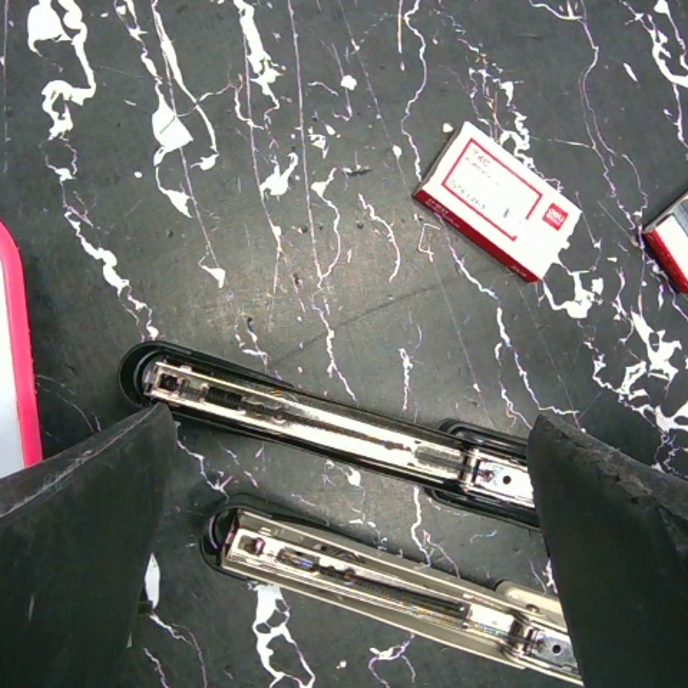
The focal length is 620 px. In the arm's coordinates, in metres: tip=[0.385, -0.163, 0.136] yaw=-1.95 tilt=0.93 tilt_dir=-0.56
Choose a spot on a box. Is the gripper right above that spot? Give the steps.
Box: pixel (486, 194)
Where the gripper would land: (292, 403)
Error right in the picture ≈ 0.087 m
Error up in the picture ≈ 0.091 m
Picture right, in the arm's axes = (cos(yaw), sin(yaw)) = (cos(-1.95), sin(-1.95)) = (-0.370, -0.929)
Picture up, in the arm's axes = (-sin(yaw), cos(yaw)) = (0.929, -0.370)
Move = error right × picture right + error up × picture up = 0.087 × (-0.370, -0.929) + 0.091 × (0.929, -0.370) = (0.052, -0.114) m
Goal = tip + move = (0.385, -0.163) + (0.052, -0.114) = (0.437, -0.277) m
Length of the move = √(0.052² + (-0.114)²) = 0.125 m
Lined up (within 0.02 m)? 0.125 ≥ 0.02, so no
